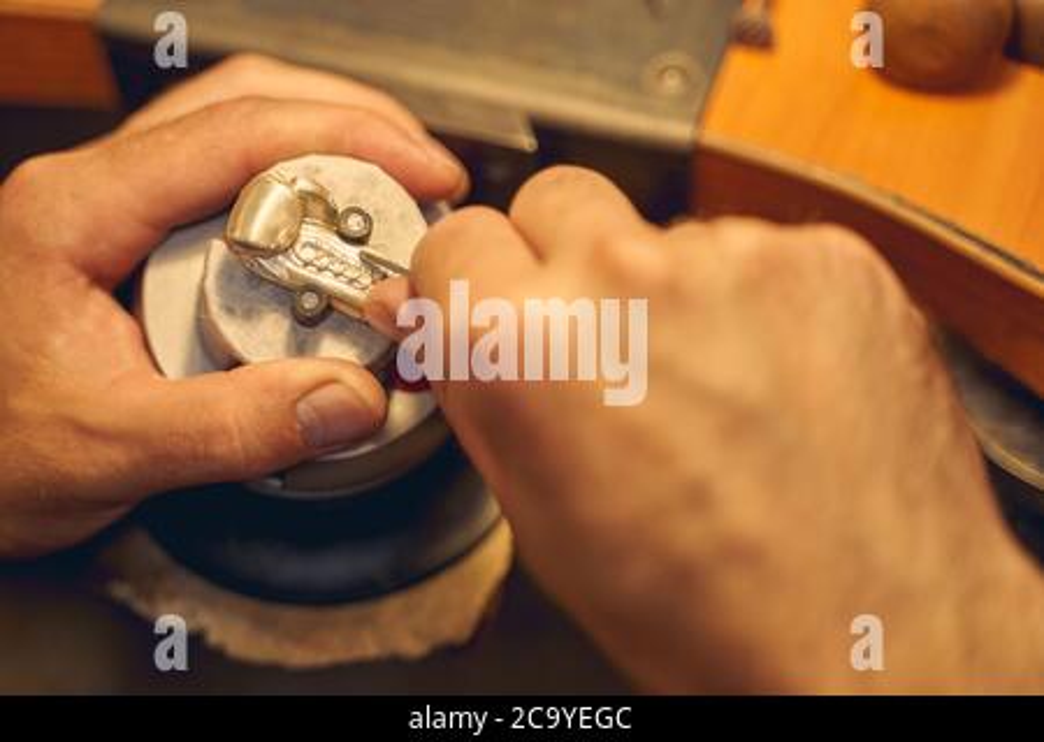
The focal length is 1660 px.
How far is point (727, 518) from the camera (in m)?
0.256
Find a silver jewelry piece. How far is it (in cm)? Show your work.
Pixel: (307, 244)
Edges: (240, 198), (370, 288)
Size in the image = √((370 - 240)² + (288 - 198)²) = 158 px
Physical size ≈ 3.0 cm
Depth = focal length · physical size / size in the image = 1660 · 3.0 / 158 = 31.5 cm
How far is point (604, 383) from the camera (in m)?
0.261
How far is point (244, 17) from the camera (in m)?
0.395
